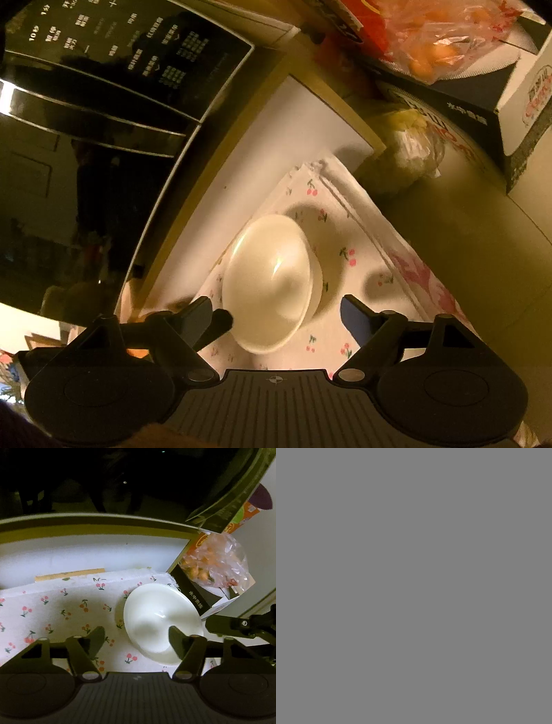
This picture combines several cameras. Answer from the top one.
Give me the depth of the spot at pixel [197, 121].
Roughly 18.3 centimeters from the viewpoint.
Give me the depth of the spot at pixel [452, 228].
Roughly 39.5 centimeters from the viewpoint.
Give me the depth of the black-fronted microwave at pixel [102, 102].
Roughly 13.5 centimeters from the viewpoint.
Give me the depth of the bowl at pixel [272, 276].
Roughly 24.0 centimeters from the viewpoint.
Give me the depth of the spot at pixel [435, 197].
Roughly 43.1 centimeters from the viewpoint.
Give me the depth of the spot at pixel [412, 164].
Roughly 40.7 centimeters from the viewpoint.
